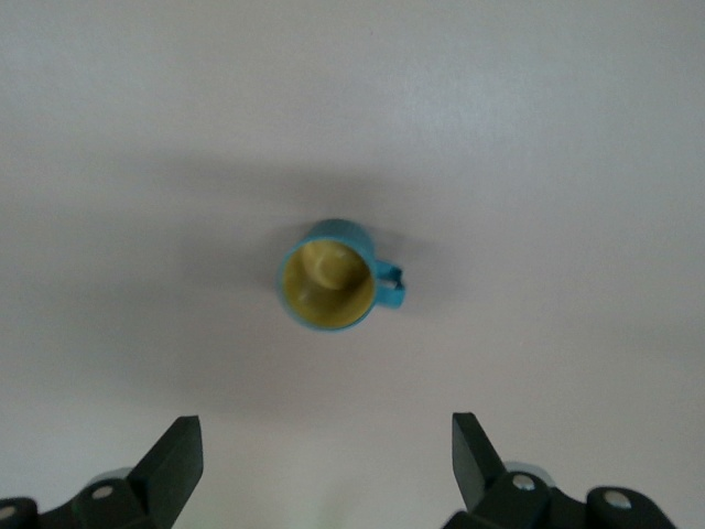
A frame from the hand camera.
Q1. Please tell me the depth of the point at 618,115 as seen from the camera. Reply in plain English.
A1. It's 0.379 m away.

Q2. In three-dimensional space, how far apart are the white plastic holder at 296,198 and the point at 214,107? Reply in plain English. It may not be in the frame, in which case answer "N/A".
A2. N/A

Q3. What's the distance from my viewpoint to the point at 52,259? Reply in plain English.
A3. The camera is 0.458 m from the point at 52,259.

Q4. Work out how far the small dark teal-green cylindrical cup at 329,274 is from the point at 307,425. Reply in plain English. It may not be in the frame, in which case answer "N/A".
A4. Estimated: 0.191 m.

